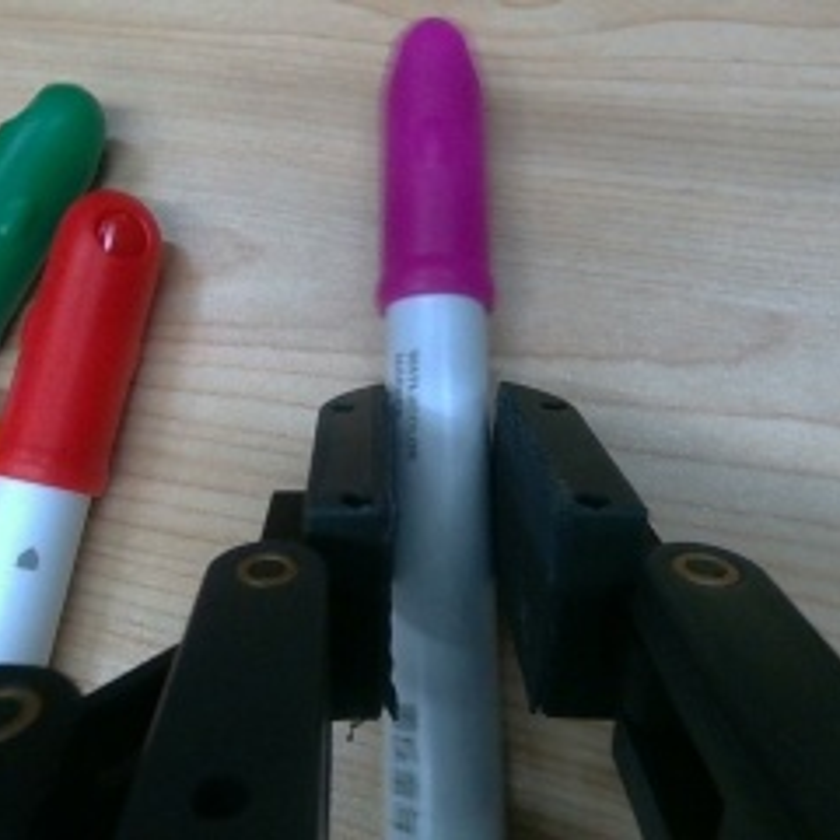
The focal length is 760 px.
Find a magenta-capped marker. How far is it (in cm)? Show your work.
Location: (435, 250)
Edge pixels: (386, 162), (484, 162)
Apparent size = 484 - 386 = 98 px
Real size ≈ 1.3 cm
Distance from the camera = focal length · real size / apparent size = 760 · 1.3 / 98 = 10.1 cm
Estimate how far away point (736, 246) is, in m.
0.115
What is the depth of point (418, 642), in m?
0.086
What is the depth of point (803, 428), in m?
0.108
